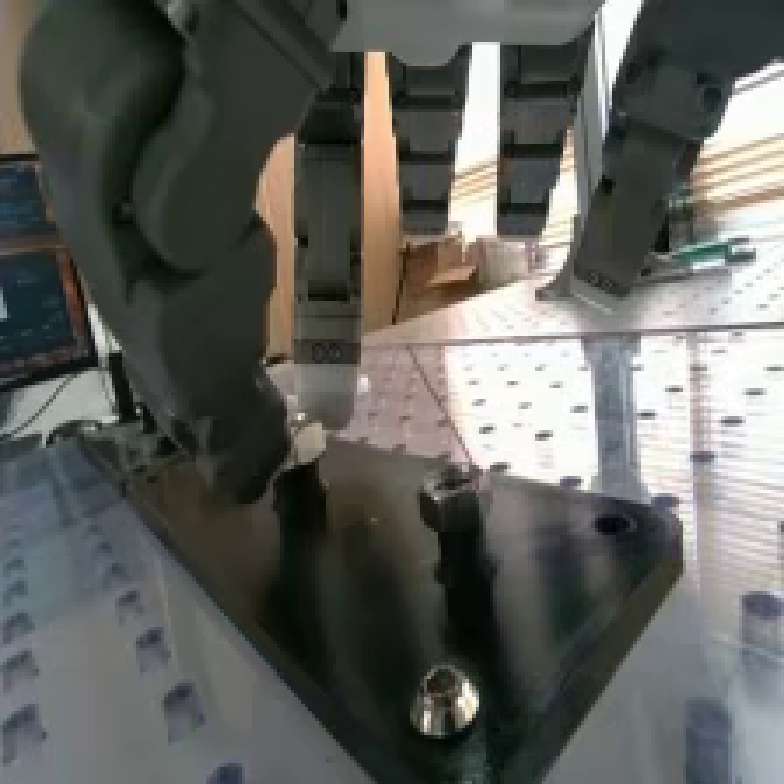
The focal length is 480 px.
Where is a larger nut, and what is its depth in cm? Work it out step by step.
Pixel: (453, 498)
Opposite edges: (421, 498), (488, 498)
Apparent size = 488 - 421 = 67 px
Actual size: about 1.2 cm
Depth = focal length * actual size / apparent size = 480 * 1.2 / 67 = 8.6 cm
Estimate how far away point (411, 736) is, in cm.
6.4
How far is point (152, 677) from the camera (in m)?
0.10
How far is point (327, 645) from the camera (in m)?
0.08
